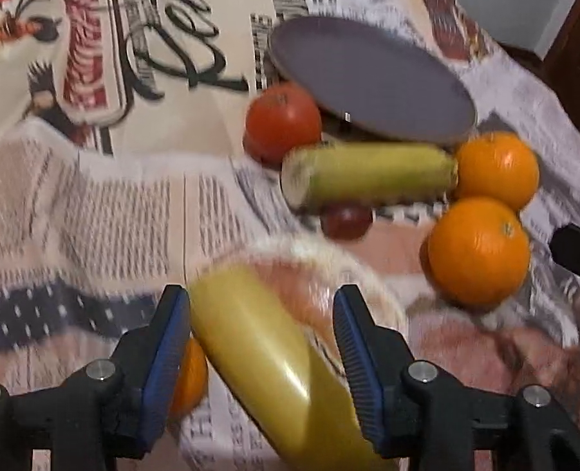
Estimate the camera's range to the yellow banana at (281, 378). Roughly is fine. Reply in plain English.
The yellow banana at (281, 378) is at a depth of 0.14 metres.
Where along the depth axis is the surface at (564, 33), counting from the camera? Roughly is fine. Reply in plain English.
The surface at (564, 33) appears at a camera distance of 1.58 metres.
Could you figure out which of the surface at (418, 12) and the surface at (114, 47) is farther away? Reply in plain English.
Looking at the surface at (418, 12) and the surface at (114, 47), the one further back is the surface at (418, 12).
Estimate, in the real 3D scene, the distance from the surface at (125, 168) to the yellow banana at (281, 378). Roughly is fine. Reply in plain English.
The surface at (125, 168) and the yellow banana at (281, 378) sit about 0.16 metres from each other.
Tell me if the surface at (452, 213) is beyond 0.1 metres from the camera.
yes
